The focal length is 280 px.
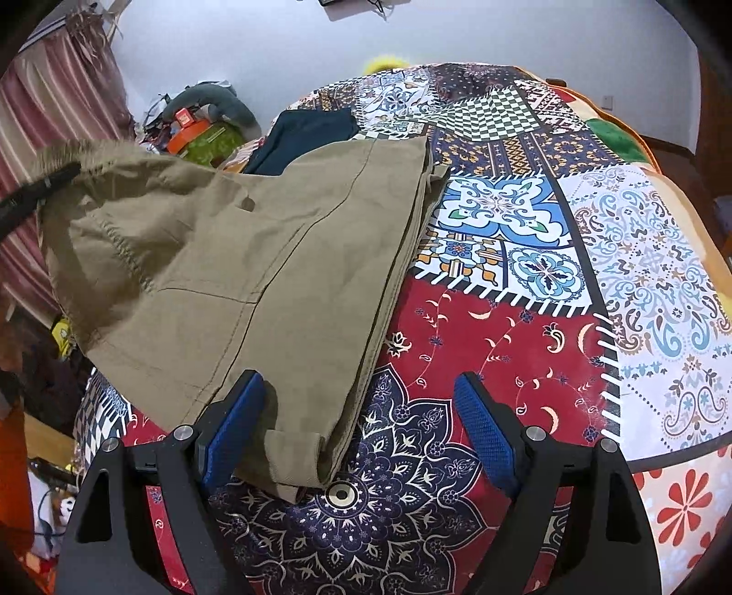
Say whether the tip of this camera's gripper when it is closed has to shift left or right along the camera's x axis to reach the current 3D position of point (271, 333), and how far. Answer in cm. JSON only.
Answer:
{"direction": "left", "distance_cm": 4.4}

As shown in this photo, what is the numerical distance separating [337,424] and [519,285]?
14.2cm

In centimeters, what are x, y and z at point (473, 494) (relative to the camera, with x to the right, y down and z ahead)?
(5.0, 8.3, 9.4)

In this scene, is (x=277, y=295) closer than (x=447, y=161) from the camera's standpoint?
Yes

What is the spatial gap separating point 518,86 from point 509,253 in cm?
48.5

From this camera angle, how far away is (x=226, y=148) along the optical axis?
1415 millimetres

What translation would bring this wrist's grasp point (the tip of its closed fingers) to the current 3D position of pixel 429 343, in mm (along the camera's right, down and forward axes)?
(37, -15, 17)

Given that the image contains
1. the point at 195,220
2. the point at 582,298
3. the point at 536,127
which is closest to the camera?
the point at 582,298

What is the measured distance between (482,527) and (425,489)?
3.3cm

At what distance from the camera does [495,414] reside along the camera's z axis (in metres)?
0.08

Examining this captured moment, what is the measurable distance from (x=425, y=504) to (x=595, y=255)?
0.666 feet

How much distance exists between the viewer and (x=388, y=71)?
632mm

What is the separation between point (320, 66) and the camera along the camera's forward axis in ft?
3.70

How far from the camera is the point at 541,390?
120mm

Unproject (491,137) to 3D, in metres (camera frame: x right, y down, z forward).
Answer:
(0.210, -0.262, 0.354)

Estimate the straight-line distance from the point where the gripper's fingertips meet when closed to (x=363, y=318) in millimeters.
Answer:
31

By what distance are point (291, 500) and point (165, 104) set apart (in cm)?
217.4

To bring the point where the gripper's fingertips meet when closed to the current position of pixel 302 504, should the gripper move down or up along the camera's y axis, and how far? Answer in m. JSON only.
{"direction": "down", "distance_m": 0.042}

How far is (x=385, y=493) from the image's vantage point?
0.10 meters

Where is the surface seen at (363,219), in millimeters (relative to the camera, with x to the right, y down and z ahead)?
(3, -58, 188)

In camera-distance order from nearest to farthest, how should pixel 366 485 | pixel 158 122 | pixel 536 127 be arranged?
pixel 366 485, pixel 536 127, pixel 158 122

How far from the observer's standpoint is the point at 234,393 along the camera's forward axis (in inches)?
3.64

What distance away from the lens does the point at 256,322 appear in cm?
13.8

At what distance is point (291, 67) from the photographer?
3.738 feet

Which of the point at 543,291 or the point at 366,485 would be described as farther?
the point at 543,291

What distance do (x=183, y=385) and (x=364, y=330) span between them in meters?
0.10

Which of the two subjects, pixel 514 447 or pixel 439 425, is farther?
pixel 439 425
